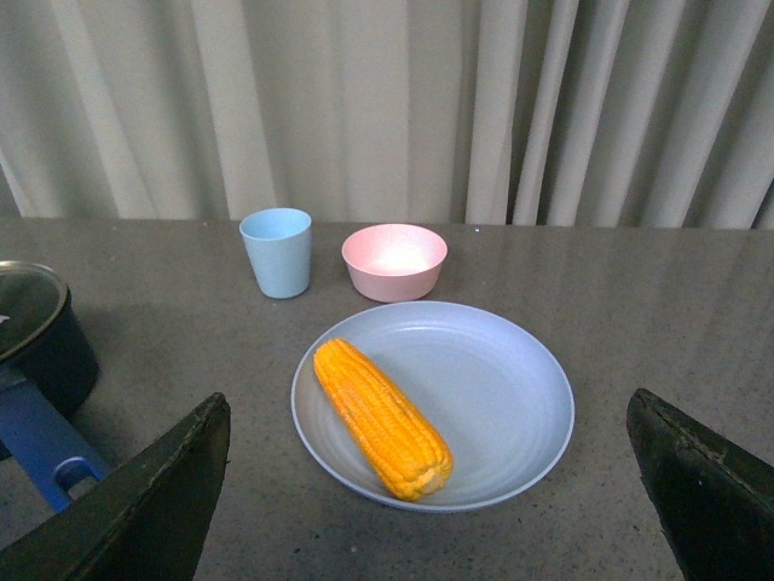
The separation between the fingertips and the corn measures 23.4 centimetres.
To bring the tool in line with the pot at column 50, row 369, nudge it left.
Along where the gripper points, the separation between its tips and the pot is 21.7 centimetres.
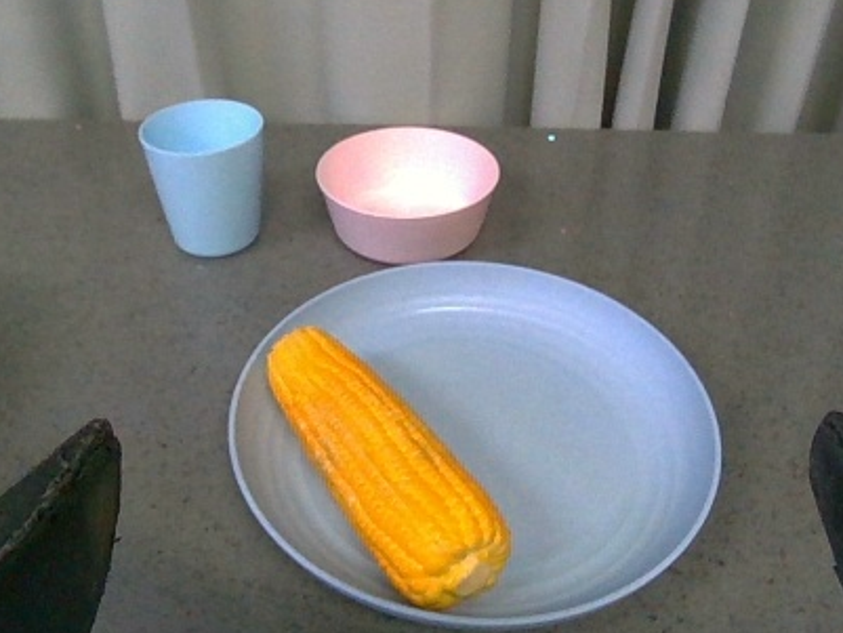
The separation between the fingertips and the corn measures 23.3 centimetres.
